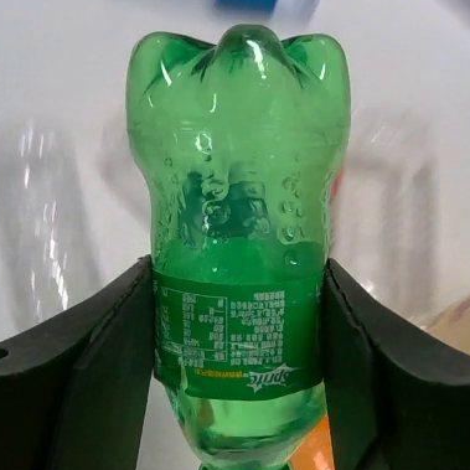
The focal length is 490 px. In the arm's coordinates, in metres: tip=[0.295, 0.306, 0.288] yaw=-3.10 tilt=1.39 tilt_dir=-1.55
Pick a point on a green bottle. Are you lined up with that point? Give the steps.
Green bottle: at (238, 122)
Where the gripper would land if lowered vertically: (241, 269)
Error right in the image ~ -0.006 m
Error up in the image ~ 0.019 m
Image right, in the arm's axes = (cos(yaw), sin(yaw)) = (cos(-3.10), sin(-3.10)) = (-0.999, -0.042)
Image up, in the arm's axes = (-sin(yaw), cos(yaw)) = (0.042, -0.999)
Move = error right * image right + error up * image up = -0.006 * (-0.999, -0.042) + 0.019 * (0.042, -0.999) = (0.007, -0.019) m
Goal = tip + move = (0.295, 0.306) + (0.007, -0.019) = (0.302, 0.287) m
Length of the move = sqrt(0.007**2 + (-0.019)**2) = 0.02025 m
Lined up (within 0.02 m)? 0.02025 >= 0.02, so no
